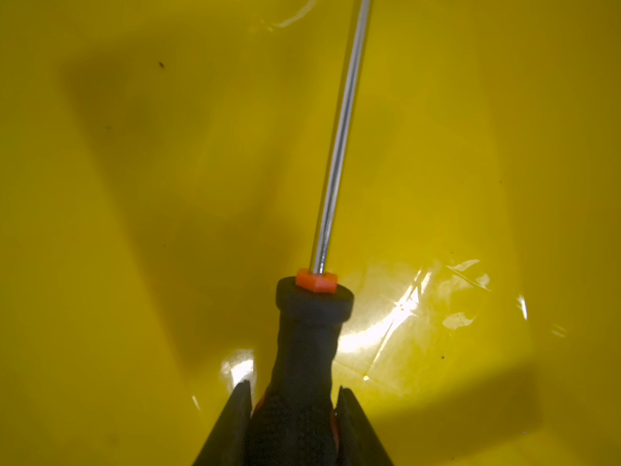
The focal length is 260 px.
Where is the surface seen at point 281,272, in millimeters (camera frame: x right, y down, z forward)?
(-13, 16, 114)

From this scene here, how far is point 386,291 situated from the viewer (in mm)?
121

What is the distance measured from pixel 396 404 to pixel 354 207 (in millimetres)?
95

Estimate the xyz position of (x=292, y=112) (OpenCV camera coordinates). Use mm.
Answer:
(-8, -44, 104)

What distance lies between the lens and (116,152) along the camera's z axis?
0.10 metres

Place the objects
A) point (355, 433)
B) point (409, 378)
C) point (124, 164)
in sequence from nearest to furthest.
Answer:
point (355, 433)
point (124, 164)
point (409, 378)

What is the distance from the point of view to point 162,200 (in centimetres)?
10.2

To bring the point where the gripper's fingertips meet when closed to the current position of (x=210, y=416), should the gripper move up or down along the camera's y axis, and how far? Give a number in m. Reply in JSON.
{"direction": "down", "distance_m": 0.029}

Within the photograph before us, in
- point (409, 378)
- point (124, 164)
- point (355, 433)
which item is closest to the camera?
point (355, 433)

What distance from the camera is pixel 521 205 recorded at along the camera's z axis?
113 mm

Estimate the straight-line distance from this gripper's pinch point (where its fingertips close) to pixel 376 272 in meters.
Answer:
0.06

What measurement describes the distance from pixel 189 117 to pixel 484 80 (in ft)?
0.38

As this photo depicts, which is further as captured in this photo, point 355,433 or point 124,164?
point 124,164

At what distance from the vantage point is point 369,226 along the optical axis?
114 mm

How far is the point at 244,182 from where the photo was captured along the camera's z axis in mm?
106

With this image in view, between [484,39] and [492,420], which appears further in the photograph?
[492,420]

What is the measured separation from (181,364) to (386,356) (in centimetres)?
9.6

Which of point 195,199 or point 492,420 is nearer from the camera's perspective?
point 195,199

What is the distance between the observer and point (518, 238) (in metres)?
0.12

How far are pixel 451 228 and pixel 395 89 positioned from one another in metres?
0.06

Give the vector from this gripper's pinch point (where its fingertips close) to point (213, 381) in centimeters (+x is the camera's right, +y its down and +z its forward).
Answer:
(-3.8, 1.2, 2.5)

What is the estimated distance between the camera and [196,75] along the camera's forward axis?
98mm

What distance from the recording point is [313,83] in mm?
103

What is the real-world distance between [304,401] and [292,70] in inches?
4.23

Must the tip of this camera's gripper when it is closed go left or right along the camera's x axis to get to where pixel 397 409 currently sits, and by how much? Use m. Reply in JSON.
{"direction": "right", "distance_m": 0.051}

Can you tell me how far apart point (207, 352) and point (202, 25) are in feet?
0.41

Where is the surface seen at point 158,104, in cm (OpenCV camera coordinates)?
(-5.8, -4.6, 9.7)
